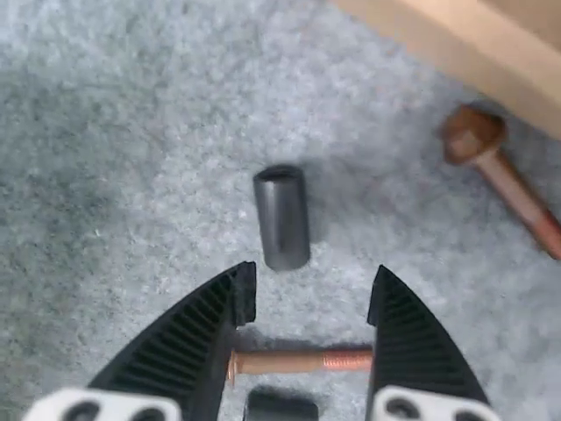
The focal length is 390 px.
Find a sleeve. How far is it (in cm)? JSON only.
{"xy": [282, 218], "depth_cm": 13.4}
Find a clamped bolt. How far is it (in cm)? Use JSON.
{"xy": [298, 360], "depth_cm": 17.1}
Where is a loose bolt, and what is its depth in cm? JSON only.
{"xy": [504, 180], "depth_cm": 13.4}
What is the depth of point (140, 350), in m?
0.089
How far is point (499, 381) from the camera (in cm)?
18.7
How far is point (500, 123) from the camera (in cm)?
12.3
